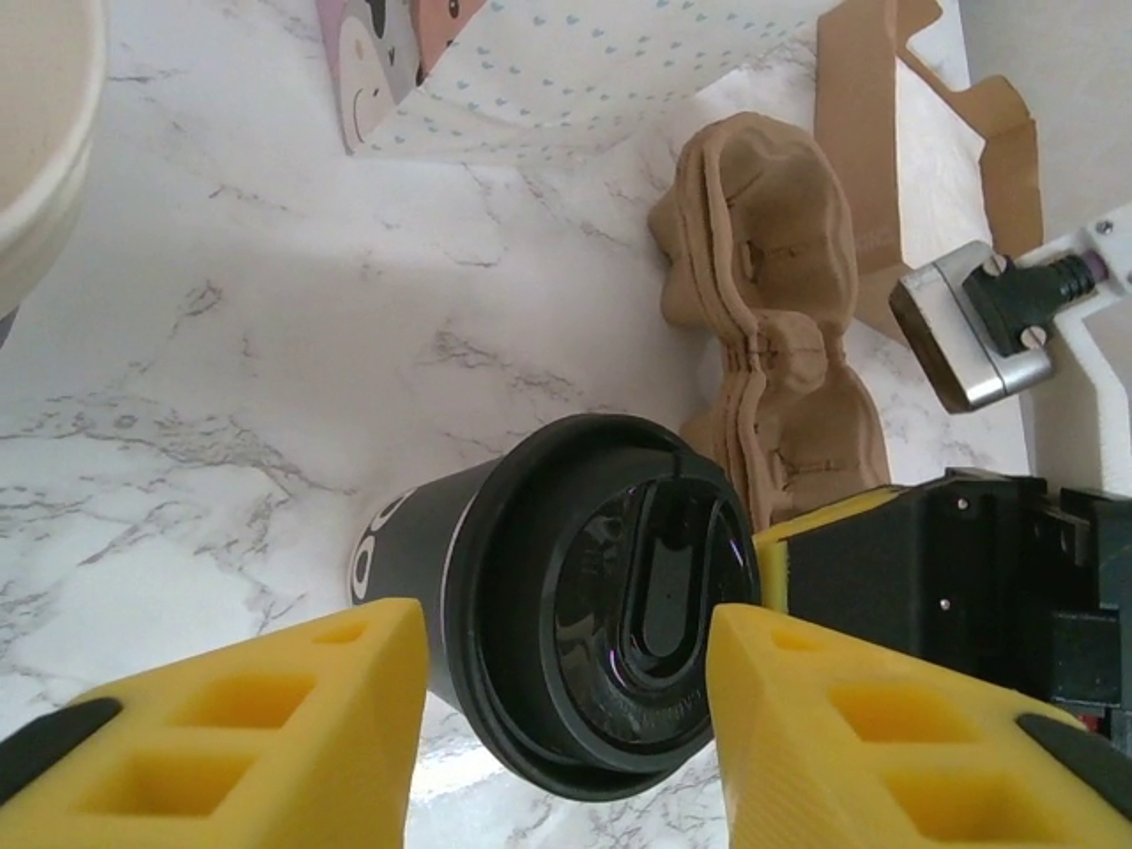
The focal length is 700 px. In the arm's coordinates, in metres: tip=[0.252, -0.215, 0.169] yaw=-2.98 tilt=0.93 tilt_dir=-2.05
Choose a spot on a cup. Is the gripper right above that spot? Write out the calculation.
Cup: at (568, 565)
Where the gripper would land: (262, 582)
Error right in the picture: about 0.028 m
Error up in the picture: about 0.009 m
Picture right, in the arm's axes = (cos(yaw), sin(yaw)) = (cos(-2.98), sin(-2.98)) = (-0.987, -0.161)
Picture up, in the arm's axes = (-sin(yaw), cos(yaw)) = (0.161, -0.987)
Move = error right * picture right + error up * picture up = 0.028 * (-0.987, -0.161) + 0.009 * (0.161, -0.987) = (-0.026, -0.013) m
New position = tip + move = (0.252, -0.215) + (-0.026, -0.013) = (0.226, -0.228) m
Distance to move = sqrt((-0.026)^2 + (-0.013)^2) = 0.029 m
Lined up (within 0.02 m)? 0.029 >= 0.02, so no
